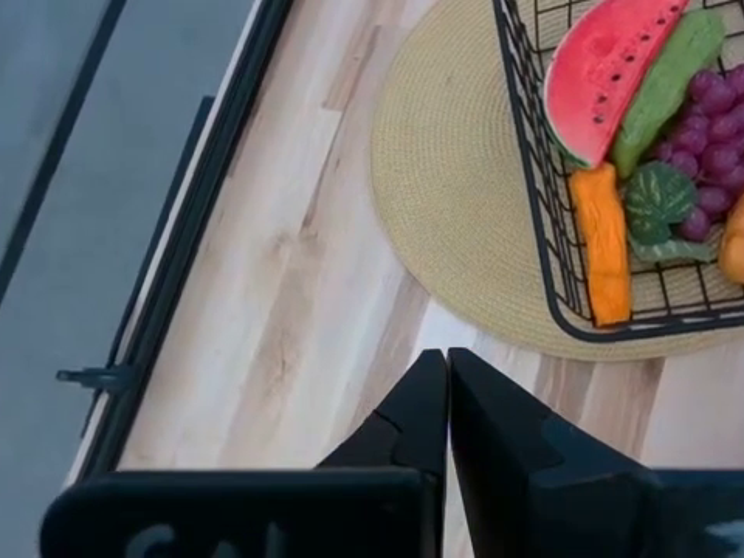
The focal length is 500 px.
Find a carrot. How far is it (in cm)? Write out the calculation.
Location: (602, 245)
Edges: (586, 248), (627, 241)
Apparent span = √((627 - 586)² + (248 - 241)²) = 42 px
True span ≈ 2.7 cm
Distance = focal length · true span / apparent span = 500 · 2.7 / 42 = 32.1 cm
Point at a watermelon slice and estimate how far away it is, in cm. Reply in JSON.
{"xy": [602, 78], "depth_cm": 34.9}
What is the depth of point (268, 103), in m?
0.48
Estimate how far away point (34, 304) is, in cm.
167.8
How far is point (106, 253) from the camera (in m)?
1.64
